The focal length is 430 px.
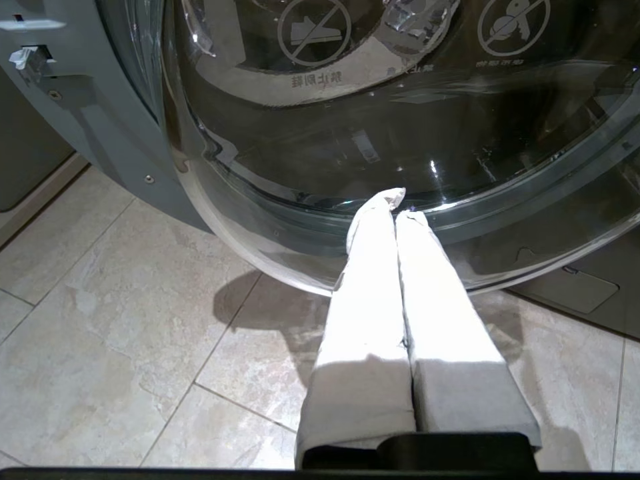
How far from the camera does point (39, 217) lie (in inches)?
39.54

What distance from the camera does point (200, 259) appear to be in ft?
3.010

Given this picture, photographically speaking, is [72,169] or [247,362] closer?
[247,362]

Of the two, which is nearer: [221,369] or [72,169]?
[221,369]

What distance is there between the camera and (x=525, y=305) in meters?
0.831

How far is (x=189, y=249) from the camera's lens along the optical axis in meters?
0.934

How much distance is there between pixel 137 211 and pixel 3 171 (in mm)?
259

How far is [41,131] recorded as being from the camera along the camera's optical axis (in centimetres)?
96.4

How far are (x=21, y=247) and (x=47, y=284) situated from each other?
12.5 cm

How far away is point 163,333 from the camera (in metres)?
0.829

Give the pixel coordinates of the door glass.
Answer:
(461,99)

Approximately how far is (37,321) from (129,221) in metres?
0.260

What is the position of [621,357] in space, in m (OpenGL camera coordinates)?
(0.566, -0.220, -0.762)

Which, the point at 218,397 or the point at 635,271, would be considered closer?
the point at 635,271

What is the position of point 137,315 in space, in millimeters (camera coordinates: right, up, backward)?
(-349, -144, -854)

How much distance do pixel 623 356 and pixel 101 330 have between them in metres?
0.985

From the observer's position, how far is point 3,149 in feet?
2.985

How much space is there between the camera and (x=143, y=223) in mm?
978
